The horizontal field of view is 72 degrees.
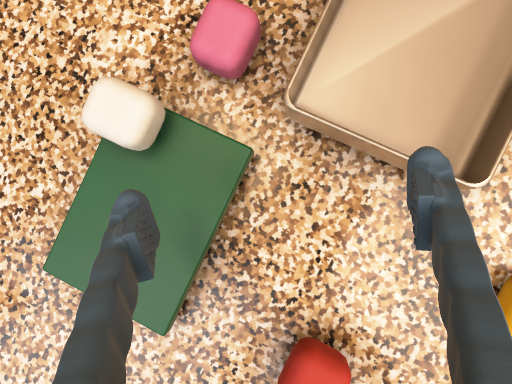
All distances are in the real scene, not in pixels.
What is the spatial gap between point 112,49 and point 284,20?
13.2cm

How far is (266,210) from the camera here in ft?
0.828

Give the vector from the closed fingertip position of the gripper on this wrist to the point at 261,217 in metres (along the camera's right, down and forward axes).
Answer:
(-0.005, 0.016, 0.076)

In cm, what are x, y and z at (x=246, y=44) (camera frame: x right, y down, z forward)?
(-0.6, -9.5, 22.8)

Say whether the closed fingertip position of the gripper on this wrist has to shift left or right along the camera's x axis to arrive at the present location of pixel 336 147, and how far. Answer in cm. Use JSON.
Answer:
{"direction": "right", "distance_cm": 4.7}

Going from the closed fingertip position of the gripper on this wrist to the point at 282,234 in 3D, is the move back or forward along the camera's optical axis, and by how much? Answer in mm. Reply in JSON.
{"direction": "forward", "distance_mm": 74}

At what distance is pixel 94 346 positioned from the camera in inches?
3.76

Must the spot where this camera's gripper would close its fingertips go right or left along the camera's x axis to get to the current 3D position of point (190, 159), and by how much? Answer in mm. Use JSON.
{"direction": "left", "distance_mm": 53}

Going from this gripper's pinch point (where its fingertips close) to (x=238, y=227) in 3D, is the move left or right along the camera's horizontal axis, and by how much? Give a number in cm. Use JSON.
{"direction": "left", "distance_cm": 2.2}

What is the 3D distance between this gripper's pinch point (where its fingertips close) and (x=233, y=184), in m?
0.062

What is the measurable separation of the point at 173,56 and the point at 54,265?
173 mm

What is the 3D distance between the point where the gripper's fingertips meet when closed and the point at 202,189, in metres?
0.074

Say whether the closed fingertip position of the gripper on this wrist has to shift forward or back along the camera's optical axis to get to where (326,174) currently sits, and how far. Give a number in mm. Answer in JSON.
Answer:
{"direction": "forward", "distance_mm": 71}

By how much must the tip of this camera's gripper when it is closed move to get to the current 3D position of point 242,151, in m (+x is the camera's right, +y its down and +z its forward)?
(-0.018, -0.029, 0.056)

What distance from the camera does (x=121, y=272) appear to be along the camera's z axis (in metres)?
0.128

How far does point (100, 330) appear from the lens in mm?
101

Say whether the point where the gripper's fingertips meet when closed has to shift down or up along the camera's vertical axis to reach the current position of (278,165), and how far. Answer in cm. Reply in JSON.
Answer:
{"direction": "up", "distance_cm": 2.1}

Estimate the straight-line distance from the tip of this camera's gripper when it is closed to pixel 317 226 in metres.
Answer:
0.082

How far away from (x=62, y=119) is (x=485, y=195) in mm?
311

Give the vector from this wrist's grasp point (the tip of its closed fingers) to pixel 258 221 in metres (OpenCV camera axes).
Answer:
(-0.008, 0.019, 0.076)
